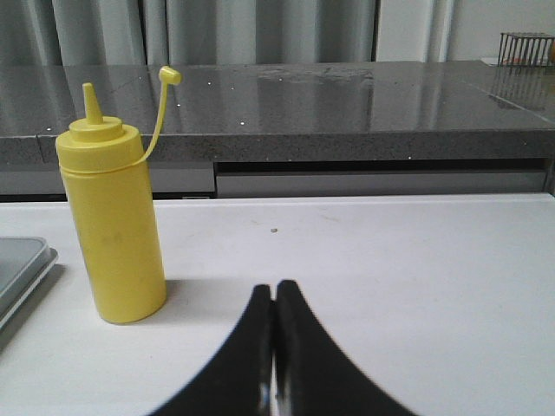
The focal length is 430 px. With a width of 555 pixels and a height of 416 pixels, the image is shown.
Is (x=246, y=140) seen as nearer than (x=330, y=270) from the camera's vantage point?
No

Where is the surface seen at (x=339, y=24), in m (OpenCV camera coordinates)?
(0.167, -0.446, 1.105)

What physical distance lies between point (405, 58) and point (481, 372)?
930 millimetres

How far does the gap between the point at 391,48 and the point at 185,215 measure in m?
0.781

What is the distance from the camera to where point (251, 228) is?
0.525m

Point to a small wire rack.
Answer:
[524, 48]

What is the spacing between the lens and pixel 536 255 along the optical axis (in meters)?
0.460

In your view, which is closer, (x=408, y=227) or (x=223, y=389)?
(x=223, y=389)

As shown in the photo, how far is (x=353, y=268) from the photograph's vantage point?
1.464 feet

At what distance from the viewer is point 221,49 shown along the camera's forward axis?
45.12 inches

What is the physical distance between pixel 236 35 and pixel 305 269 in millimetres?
837

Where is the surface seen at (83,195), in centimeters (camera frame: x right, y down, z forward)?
(-14.3, -0.2, 32.1)

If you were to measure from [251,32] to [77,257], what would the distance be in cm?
79.6

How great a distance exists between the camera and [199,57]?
1.134 meters

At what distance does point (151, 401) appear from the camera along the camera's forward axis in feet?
1.006

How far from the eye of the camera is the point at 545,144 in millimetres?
561

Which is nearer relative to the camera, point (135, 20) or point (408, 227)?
point (408, 227)

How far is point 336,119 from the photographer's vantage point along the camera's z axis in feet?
2.029
